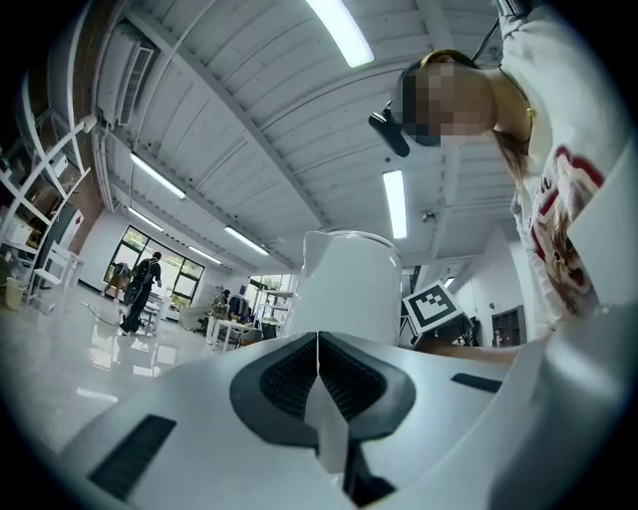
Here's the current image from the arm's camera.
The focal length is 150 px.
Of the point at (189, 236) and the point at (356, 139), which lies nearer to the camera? the point at (356, 139)
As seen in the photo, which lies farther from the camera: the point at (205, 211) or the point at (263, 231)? the point at (263, 231)
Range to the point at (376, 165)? 2.50 meters
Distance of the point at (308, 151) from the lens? 2.44 meters
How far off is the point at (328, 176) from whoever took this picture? 2.88 meters
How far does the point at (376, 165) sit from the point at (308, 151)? 1.30 meters
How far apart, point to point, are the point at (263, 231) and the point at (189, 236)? 3.76 meters
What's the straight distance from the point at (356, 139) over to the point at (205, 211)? 4.40 meters
